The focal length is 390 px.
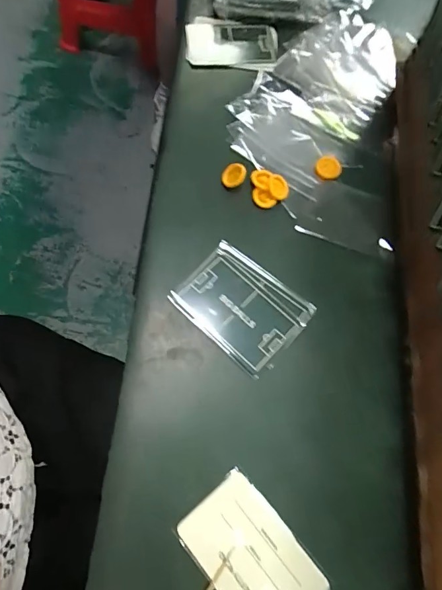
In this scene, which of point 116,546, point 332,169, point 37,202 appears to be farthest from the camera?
point 37,202

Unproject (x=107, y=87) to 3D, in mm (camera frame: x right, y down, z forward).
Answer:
(-393, -700, 1334)

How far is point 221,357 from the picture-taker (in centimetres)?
28.0

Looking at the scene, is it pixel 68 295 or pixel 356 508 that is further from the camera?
pixel 68 295

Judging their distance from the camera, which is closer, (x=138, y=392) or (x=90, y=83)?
(x=138, y=392)

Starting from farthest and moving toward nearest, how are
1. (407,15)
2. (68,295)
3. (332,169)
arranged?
(68,295)
(407,15)
(332,169)

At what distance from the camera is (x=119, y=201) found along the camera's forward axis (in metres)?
1.257

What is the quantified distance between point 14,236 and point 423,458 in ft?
3.835

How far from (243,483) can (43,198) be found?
116.4cm

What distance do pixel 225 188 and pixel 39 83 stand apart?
4.518ft

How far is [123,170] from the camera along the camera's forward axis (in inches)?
48.39

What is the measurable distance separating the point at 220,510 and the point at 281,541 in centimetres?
4.2

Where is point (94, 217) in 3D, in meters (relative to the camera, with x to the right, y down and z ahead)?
(-0.422, -0.252, 1.268)

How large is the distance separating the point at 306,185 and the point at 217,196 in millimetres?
78

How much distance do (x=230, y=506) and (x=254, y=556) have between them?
0.032 meters

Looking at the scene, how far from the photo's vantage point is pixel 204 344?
0.922 feet

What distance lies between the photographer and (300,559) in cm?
23.8

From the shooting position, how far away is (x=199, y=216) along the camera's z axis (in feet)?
1.071

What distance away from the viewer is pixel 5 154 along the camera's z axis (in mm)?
1214

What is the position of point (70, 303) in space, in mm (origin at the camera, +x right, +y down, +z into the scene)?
(-419, 27, 1047)

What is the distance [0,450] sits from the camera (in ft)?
1.034

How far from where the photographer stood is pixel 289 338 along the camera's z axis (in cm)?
28.8

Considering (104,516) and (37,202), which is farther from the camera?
(37,202)
